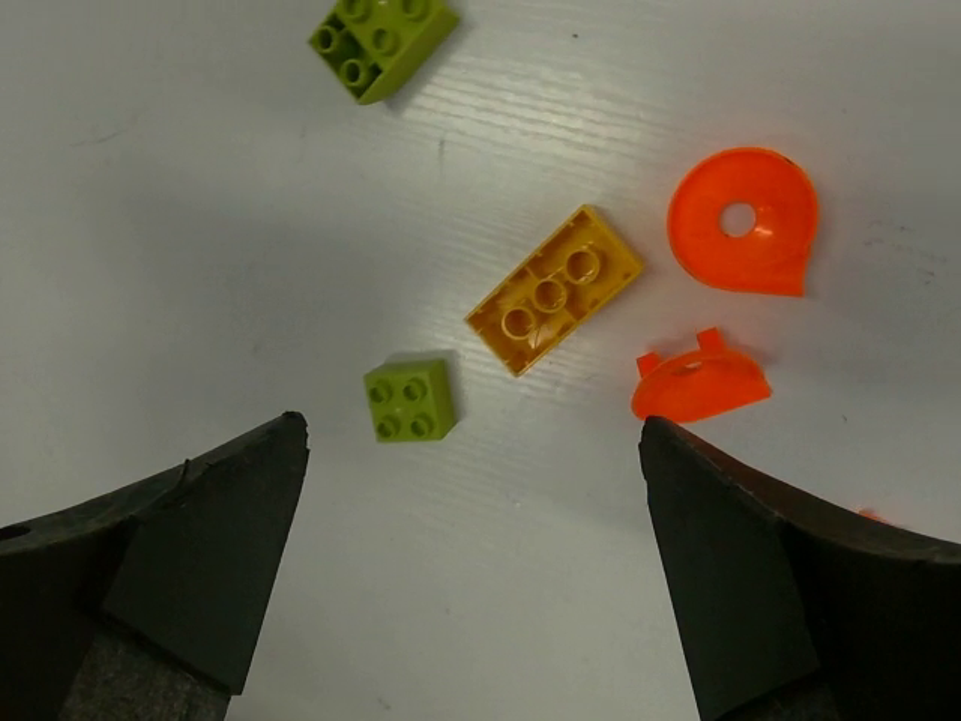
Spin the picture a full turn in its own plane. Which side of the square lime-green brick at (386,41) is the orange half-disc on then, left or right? right
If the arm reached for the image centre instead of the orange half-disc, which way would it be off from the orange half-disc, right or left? left
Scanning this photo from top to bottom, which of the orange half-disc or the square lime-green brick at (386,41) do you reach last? the orange half-disc
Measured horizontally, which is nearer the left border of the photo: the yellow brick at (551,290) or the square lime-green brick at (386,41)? the square lime-green brick
